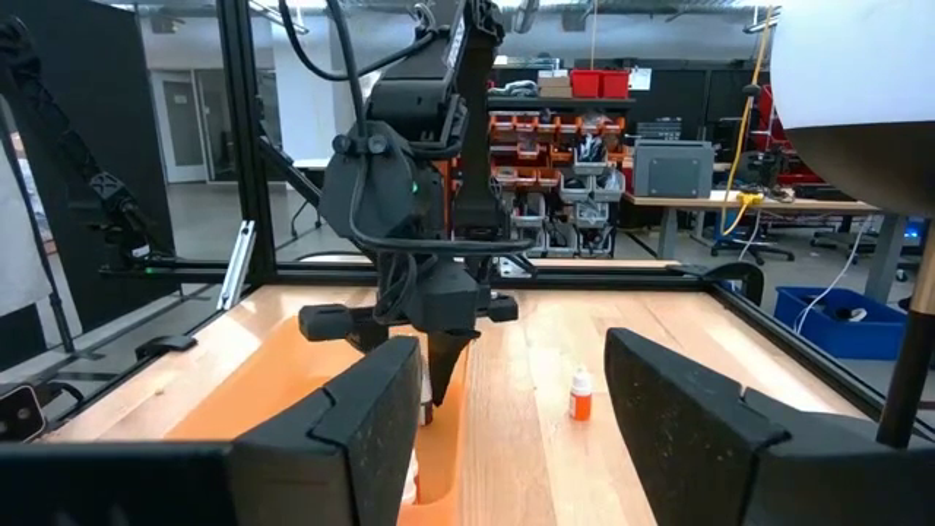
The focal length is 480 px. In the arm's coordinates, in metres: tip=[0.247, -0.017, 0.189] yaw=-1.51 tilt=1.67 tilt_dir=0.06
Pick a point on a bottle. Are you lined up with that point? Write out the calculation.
Bottle: pixel (582, 389)
Spot straight below the gripper: below the image
Gap right in the image: about 0.092 m
Gap up in the image: about 0.282 m
Image right, in the arm's axes = (cos(yaw), sin(yaw)) = (cos(-1.51), sin(-1.51)) = (0.061, -0.998)
Image up, in the arm's axes = (-sin(yaw), cos(yaw)) = (0.998, 0.061)
Move = gap right * image right + gap up * image up = 0.092 * (0.061, -0.998) + 0.282 * (0.998, 0.061) = (0.287, -0.075) m
Goal = tip + move = (0.247, -0.017) + (0.287, -0.075) = (0.534, -0.092) m
Distance to move = sqrt(0.287^2 + (-0.075)^2) = 0.297 m
Lined up (within 0.02 m)? 0.297 >= 0.02, so no
